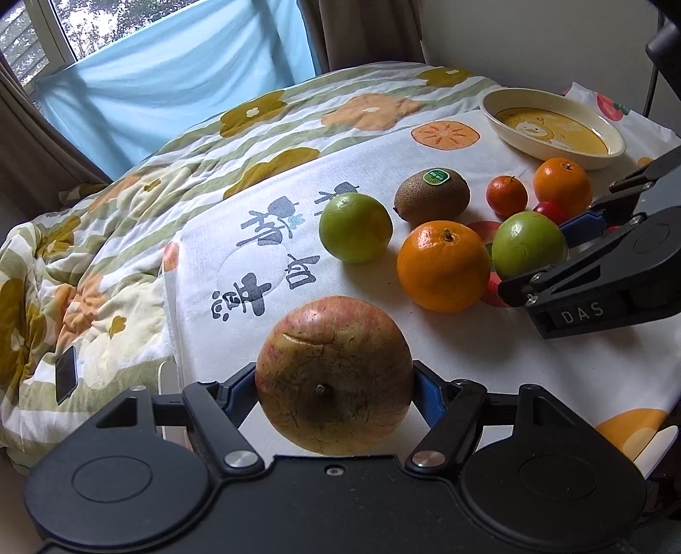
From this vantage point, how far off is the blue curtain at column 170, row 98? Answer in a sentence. The distance from the camera to the blue curtain at column 170, row 98 is 112.9 centimeters.
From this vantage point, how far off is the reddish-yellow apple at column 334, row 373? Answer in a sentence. The distance from the camera to the reddish-yellow apple at column 334, row 373 is 11.2 centimeters.
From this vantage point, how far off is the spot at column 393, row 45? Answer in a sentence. The distance from the camera to the spot at column 393, row 45 is 118.2 centimeters.
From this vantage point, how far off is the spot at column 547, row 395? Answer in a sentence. The distance from the camera to the spot at column 547, row 395 is 8.1 centimeters.
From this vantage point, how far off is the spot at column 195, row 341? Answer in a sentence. The distance from the camera to the spot at column 195, row 341 is 23.4 centimeters.
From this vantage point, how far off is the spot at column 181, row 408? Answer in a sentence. The distance from the camera to the spot at column 181, row 408 is 8.7 centimeters.
